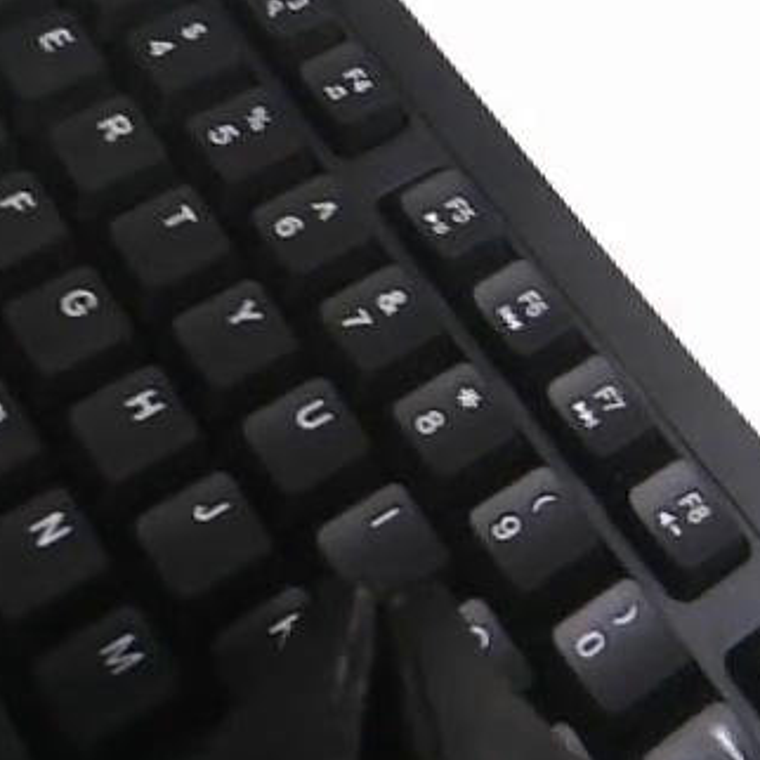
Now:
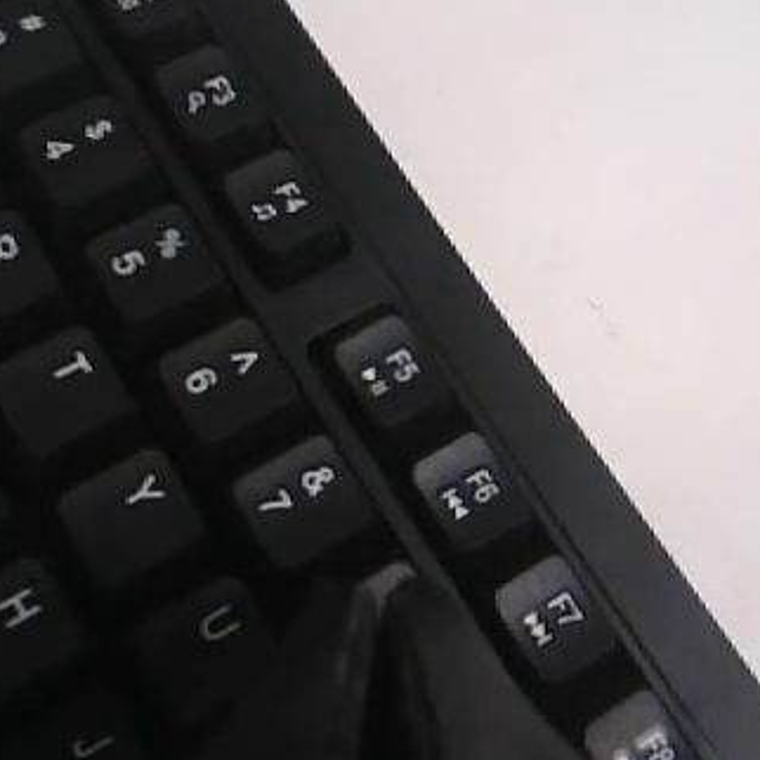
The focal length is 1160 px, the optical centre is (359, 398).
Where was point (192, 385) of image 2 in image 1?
[281, 230]
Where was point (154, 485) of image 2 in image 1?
[252, 305]
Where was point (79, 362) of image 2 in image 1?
[185, 213]
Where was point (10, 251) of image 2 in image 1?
[124, 128]
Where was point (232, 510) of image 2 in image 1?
[319, 327]
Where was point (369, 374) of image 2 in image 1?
[431, 217]
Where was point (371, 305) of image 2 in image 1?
[430, 168]
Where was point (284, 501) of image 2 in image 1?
[365, 318]
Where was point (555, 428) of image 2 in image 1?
[597, 261]
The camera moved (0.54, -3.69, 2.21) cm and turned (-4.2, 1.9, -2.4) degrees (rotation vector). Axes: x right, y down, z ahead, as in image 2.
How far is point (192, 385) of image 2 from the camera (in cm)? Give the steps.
Same point in image 1: (281, 230)
Lens distortion: small
With the camera's turn undone = (281, 230) rotated by (4.2, -1.9, 2.4) degrees = (250, 138)
Parallax in y = 138 - 385 = -247 px
Pixels from centre = 138 - 398 = -260 px
Depth = (focal length · move down - pixels from centre · move ahead) / parallax = (1160 · (-3.69) - (-260) · 2.21) / (-247) = (-4280.4 - (-574.6)) / (-247) = -3705.8 / (-247) = 15.0 cm
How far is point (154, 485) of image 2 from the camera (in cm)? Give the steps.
Same point in image 1: (252, 305)
Lens distortion: small
With the camera's turn undone = (252, 305) rotated by (4.2, -1.9, 2.4) degrees = (218, 213)
Parallax in y = 213 - 485 = -272 px
Pixels from centre = 213 - 398 = -185 px
Depth = (focal length · move down - pixels from centre · move ahead) / parallax = (1160 · (-3.69) - (-185) · 2.21) / (-272) = (-4280.4 - (-408.85)) / (-272) = -3871.55 / (-272) = 14.2 cm
